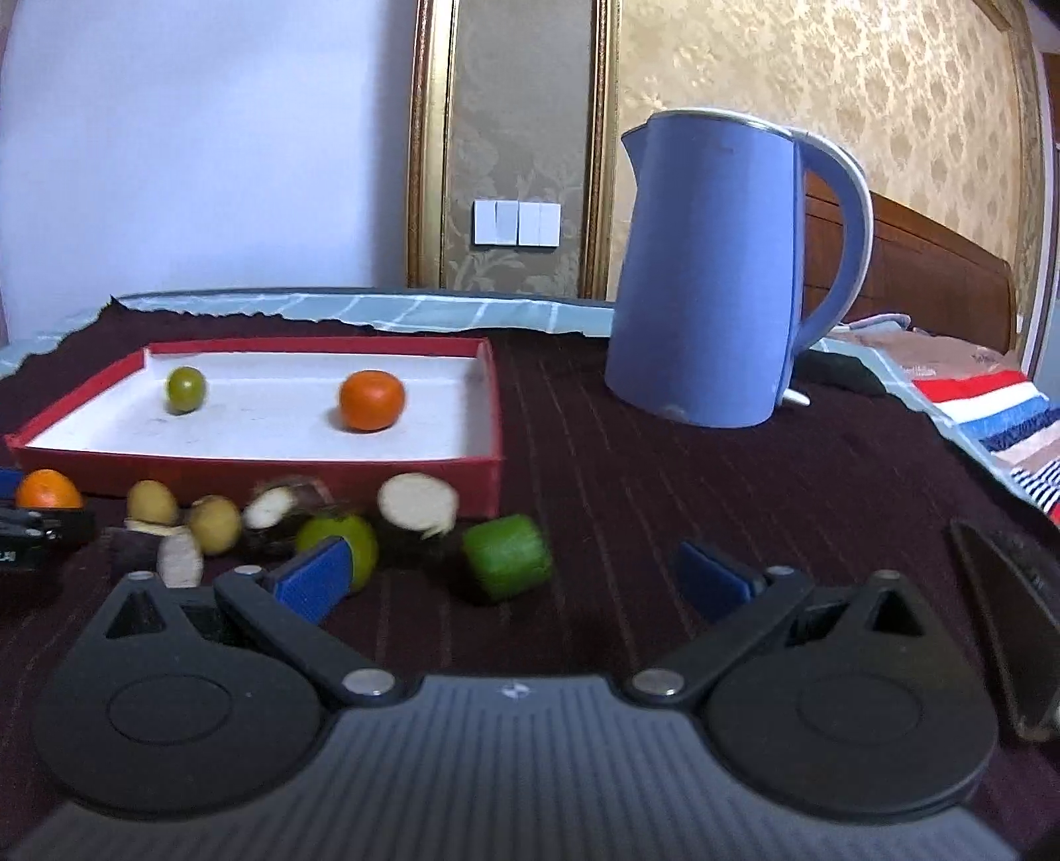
The breadth of the orange at (370, 396) is about 0.041 m.
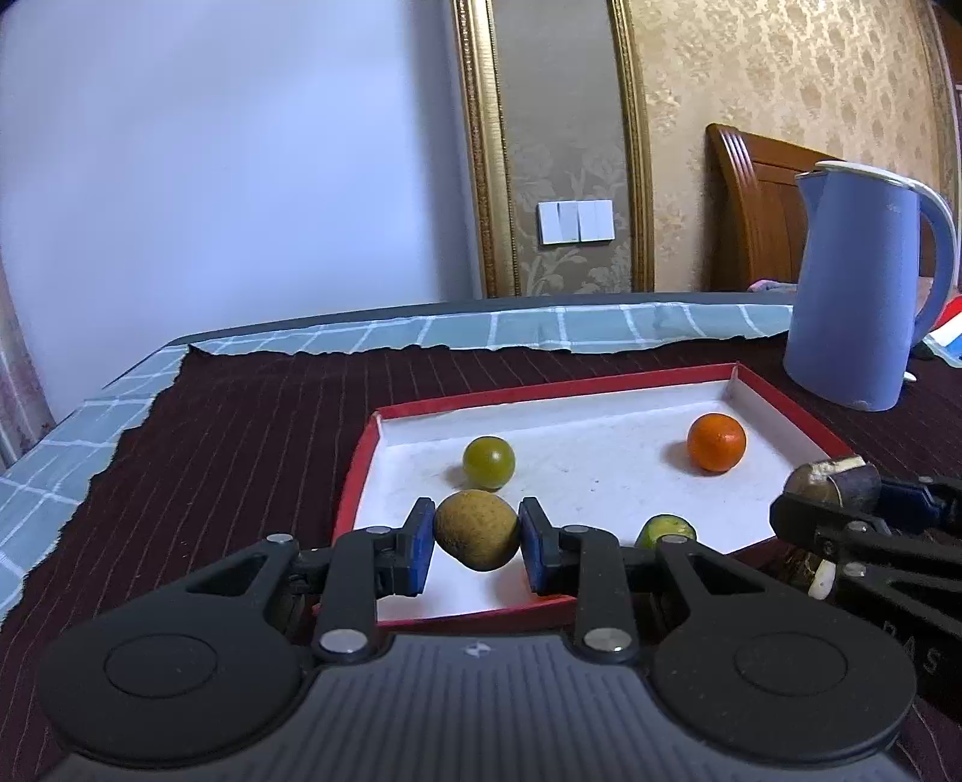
The breadth of the tan round fruit at (475, 525) is about 0.028 m.
